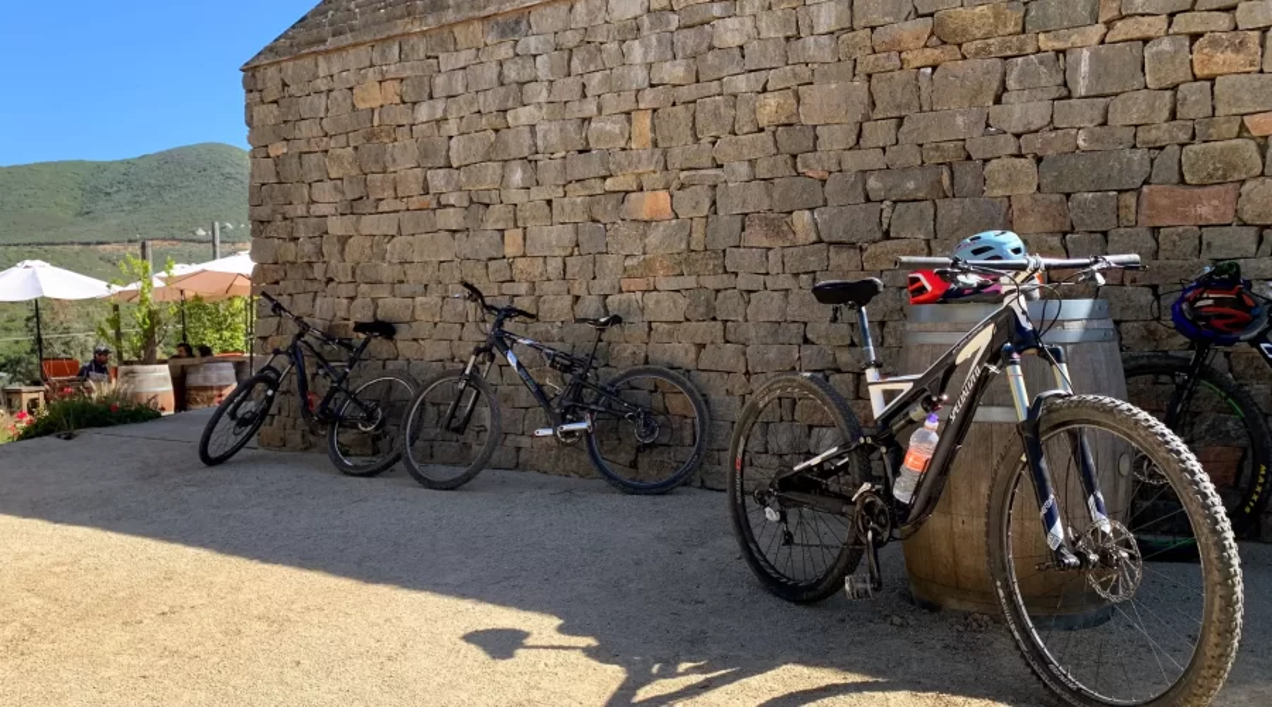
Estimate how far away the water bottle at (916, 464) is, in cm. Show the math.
Opposite edges: (935, 413), (899, 501)
True span: about 29.4 cm
Span in pixels = sqrt((935 - 899)^2 + (501 - 413)^2) = 95 px
Focal length: about 1090 px
Depth = focal length * true span / span in pixels = 1090 * 29.4 / 95 = 337.3 cm
